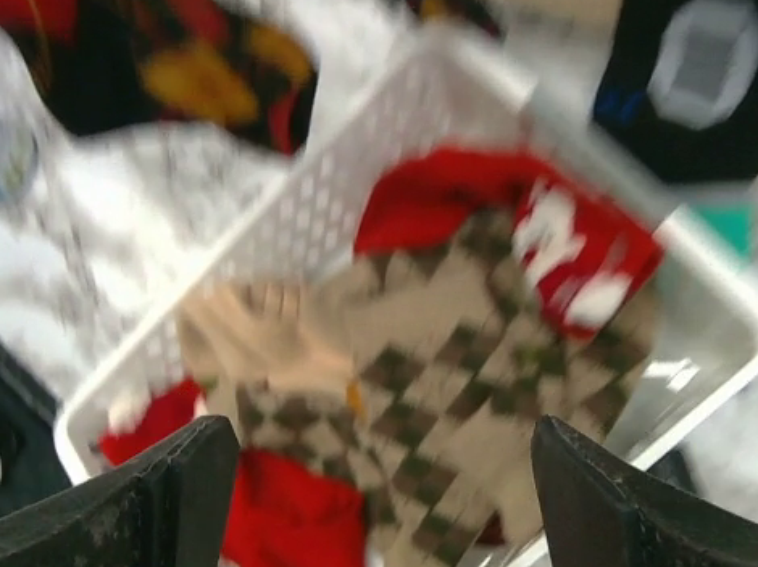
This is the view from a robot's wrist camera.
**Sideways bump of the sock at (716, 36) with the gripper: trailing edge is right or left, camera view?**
left

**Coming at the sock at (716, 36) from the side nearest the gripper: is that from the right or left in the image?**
left

